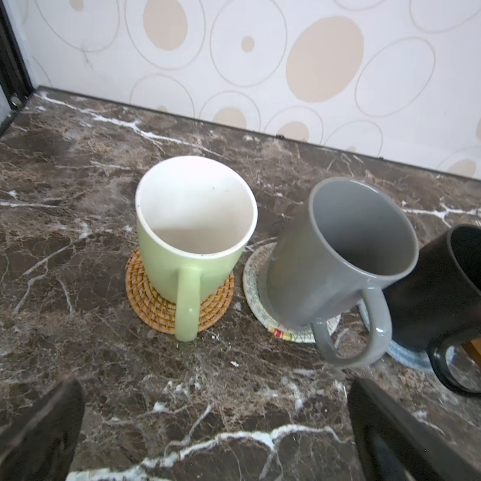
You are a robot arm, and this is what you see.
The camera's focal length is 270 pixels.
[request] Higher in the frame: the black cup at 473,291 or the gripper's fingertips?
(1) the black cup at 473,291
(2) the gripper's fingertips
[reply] 1
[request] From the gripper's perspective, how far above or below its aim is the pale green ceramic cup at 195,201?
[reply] Up 1.3 cm
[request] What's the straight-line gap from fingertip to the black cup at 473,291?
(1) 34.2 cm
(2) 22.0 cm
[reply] 2
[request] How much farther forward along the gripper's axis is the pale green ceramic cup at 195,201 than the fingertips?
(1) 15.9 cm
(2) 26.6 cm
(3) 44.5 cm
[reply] 1
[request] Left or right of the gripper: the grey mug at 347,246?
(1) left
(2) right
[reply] 2
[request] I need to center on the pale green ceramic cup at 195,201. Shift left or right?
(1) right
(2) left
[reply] 2
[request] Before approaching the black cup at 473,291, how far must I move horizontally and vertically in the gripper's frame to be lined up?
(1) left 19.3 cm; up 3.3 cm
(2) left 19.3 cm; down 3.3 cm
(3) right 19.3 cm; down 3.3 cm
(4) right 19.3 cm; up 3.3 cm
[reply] 3
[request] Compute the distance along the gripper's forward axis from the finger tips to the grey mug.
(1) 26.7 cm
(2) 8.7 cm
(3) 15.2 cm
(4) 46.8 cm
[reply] 3
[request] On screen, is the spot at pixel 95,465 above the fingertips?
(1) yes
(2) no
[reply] 2
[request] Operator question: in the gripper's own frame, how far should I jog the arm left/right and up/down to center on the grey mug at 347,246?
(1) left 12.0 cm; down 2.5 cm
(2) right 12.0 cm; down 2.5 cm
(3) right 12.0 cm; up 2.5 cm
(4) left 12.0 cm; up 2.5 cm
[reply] 2
